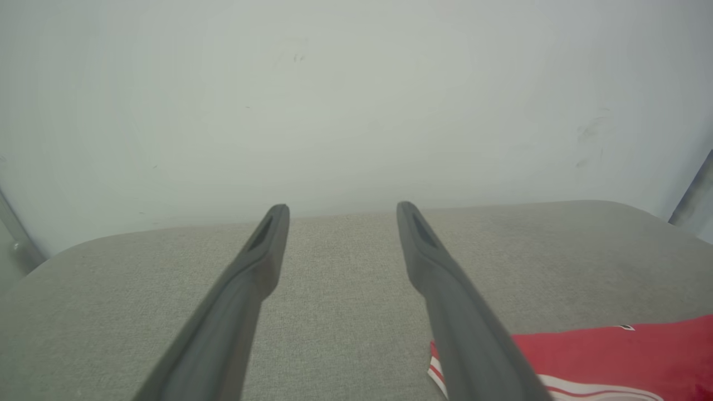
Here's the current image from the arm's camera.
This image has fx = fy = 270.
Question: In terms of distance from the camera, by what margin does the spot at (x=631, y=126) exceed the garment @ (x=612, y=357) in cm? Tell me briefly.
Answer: That's about 46.1 cm.

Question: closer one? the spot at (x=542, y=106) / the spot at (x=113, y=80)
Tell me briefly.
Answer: Closer: the spot at (x=113, y=80)

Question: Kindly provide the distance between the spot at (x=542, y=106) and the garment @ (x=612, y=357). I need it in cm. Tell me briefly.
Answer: 57.7 cm

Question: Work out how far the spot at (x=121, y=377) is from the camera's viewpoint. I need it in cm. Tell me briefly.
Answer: 22.5 cm or so.

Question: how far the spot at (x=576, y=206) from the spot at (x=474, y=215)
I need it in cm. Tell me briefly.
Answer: Looks like 23.2 cm.

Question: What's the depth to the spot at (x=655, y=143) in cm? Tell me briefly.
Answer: Close to 73.5 cm.

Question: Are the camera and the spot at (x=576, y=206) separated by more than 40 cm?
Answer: Yep.

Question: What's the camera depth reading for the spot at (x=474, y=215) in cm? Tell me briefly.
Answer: About 49.3 cm from the camera.

